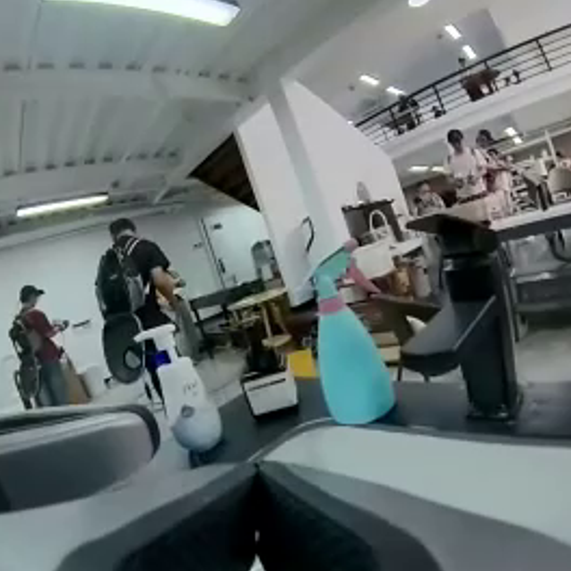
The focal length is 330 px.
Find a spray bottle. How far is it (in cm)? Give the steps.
Pixel: (353, 349)
Edge pixels: (325, 259), (366, 422)
Span in the image = √((366 − 325)² + (422 − 259)²) = 168 px
Physical span ≈ 20.8 cm
Distance from the camera = focal length × physical span ÷ span in the image = 330 × 20.8 ÷ 168 = 40.9 cm
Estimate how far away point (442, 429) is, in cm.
30.5
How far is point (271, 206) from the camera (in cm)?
387.7
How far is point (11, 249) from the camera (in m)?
4.096
